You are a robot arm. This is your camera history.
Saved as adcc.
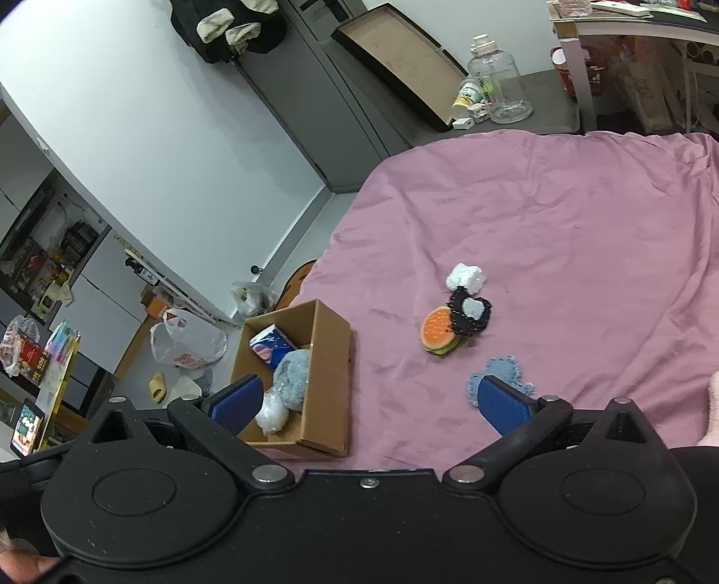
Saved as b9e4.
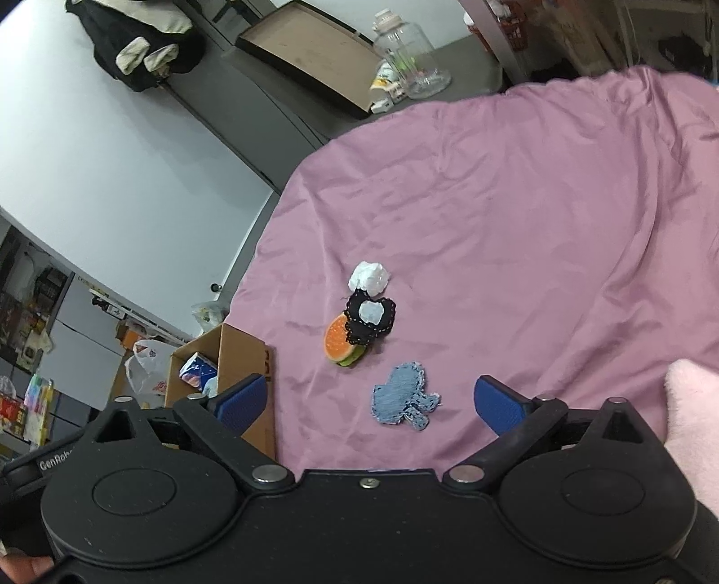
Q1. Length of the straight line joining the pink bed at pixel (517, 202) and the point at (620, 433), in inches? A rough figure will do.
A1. Roughly 13 in

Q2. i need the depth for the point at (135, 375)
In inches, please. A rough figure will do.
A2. Roughly 48 in

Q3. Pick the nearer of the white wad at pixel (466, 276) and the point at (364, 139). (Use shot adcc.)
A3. The white wad at pixel (466, 276)

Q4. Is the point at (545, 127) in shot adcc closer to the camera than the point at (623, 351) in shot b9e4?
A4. No

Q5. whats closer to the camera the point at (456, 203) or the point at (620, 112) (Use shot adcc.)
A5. The point at (456, 203)

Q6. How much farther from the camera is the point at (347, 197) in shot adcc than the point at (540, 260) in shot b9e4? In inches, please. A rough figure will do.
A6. 57 in

